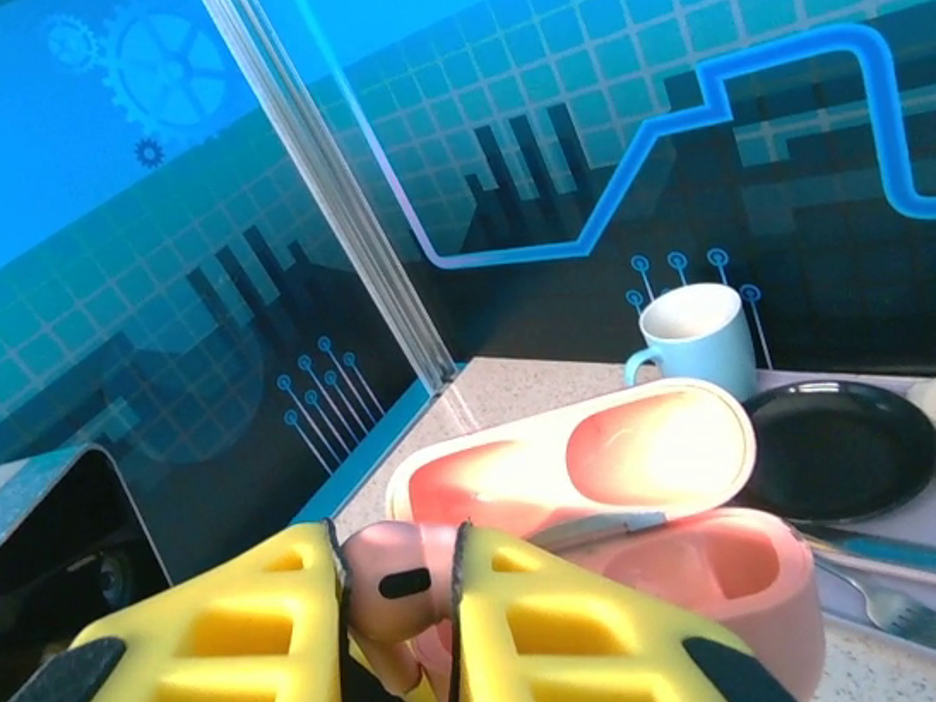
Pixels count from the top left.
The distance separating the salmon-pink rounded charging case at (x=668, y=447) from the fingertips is 0.049 m.
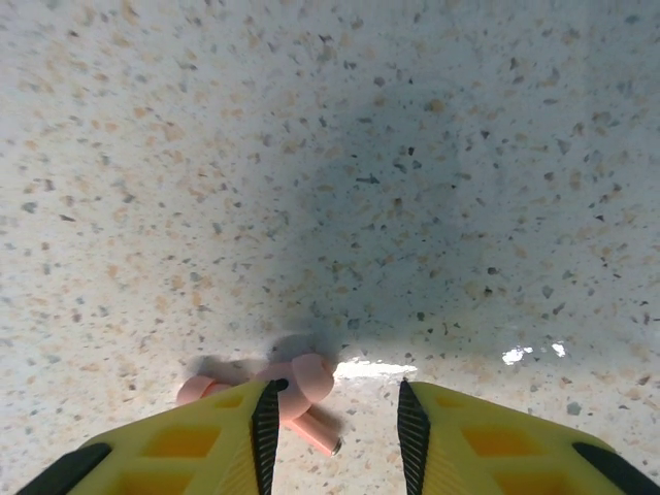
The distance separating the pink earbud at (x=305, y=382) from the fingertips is 0.014 m.
